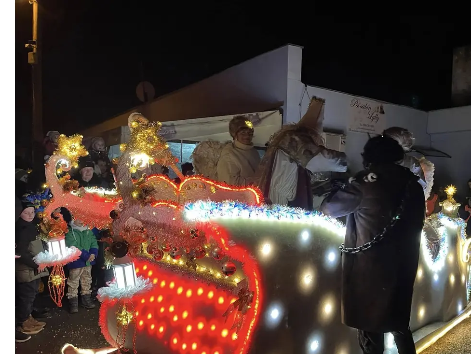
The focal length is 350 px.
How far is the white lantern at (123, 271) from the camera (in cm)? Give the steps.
Edges: (126, 254), (131, 286)
Actual span: about 18.7 cm
Apparent span = sqrt((131 - 126)^2 + (286 - 254)^2) = 32 px
Distance = focal length * actual span / apparent span = 350 * 18.7 / 32 = 204.5 cm
